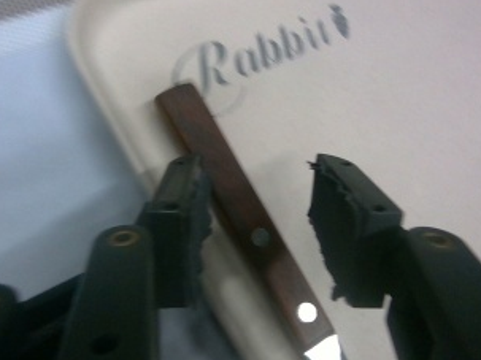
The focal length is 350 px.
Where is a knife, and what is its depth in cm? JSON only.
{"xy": [242, 214], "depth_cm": 10.6}
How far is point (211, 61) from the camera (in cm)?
14.3
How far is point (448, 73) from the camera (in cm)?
17.8
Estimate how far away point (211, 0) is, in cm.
15.3
